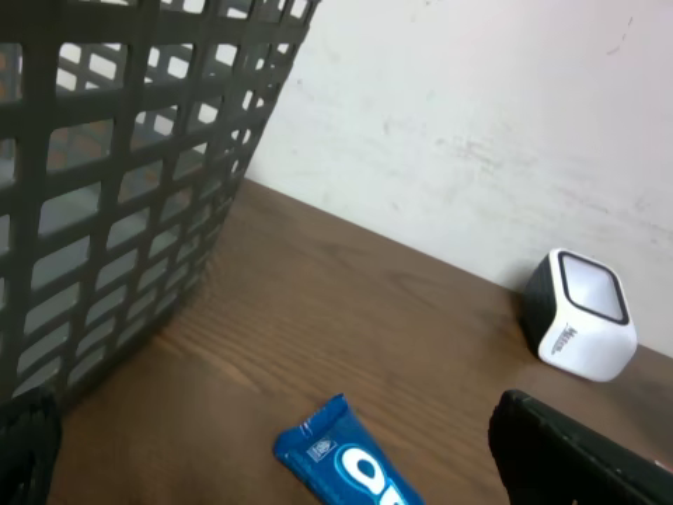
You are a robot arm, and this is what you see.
Looking through the wrist camera, the vertical separation between the gripper's forward line and the blue Oreo pack is 156 mm down.
The lateral shift required before the jaws line up with the blue Oreo pack is 45 mm to the right.
The along-axis distance from the fingertips to the blue Oreo pack works out to 120 mm.
